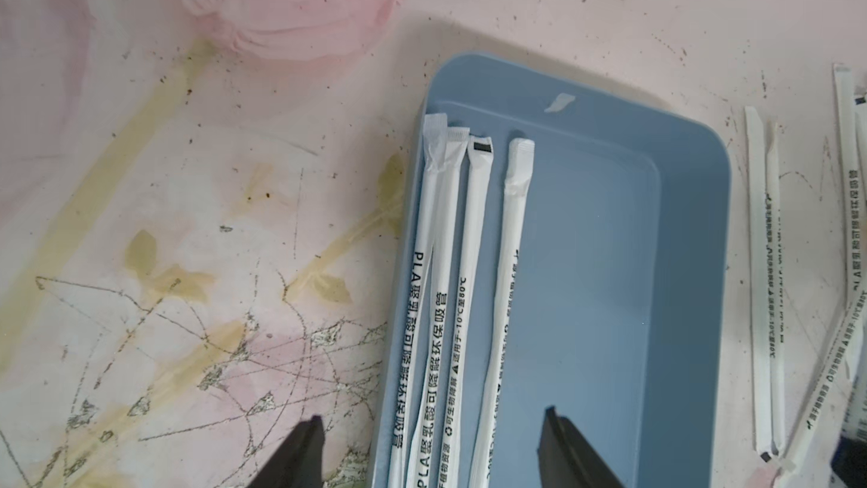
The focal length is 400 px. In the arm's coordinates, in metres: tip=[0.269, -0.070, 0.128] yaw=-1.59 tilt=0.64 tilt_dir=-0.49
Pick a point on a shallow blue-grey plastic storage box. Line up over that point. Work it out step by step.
Shallow blue-grey plastic storage box: pixel (614, 325)
Going straight down, the gripper lands at: (364, 347)
Offset right in the picture ≈ 0.150 m
Offset up in the picture ≈ 0.003 m
Picture right, in the arm's axes = (cos(yaw), sin(yaw)) = (cos(-1.59), sin(-1.59)) = (-0.019, -1.000)
Picture up, in the arm's axes = (-sin(yaw), cos(yaw)) = (1.000, -0.019)
Move = offset right * picture right + offset up * picture up = 0.150 * (-0.019, -1.000) + 0.003 * (1.000, -0.019) = (0.000, -0.150) m
Goal = tip + move = (0.269, -0.070) + (0.000, -0.150) = (0.269, -0.220) m
Length of the move = sqrt(0.000^2 + (-0.150)^2) = 0.150 m
Lined up to begin with (within 0.02 m)? 0.150 >= 0.02, so no
